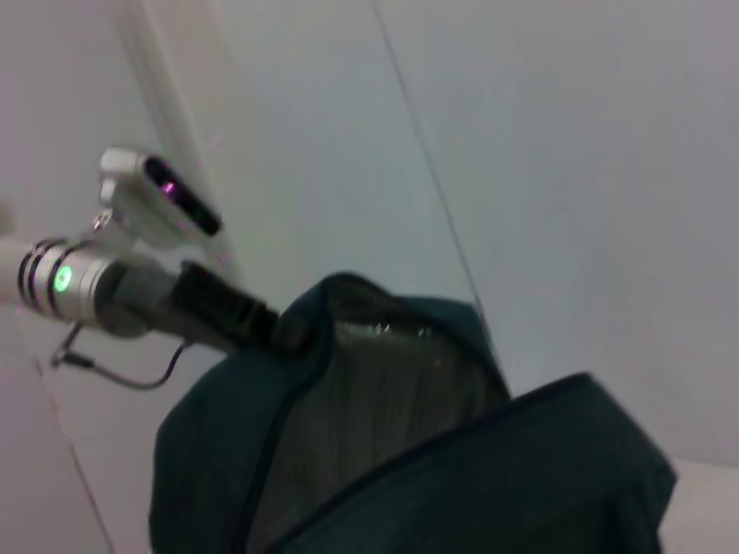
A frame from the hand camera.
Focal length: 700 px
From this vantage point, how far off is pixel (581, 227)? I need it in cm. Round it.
55 centimeters
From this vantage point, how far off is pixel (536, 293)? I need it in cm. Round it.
62 centimeters
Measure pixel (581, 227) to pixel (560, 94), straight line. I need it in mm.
105 millimeters
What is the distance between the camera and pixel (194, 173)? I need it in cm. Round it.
119 centimeters
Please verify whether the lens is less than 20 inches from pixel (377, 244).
no
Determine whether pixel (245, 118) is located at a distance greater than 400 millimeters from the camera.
yes
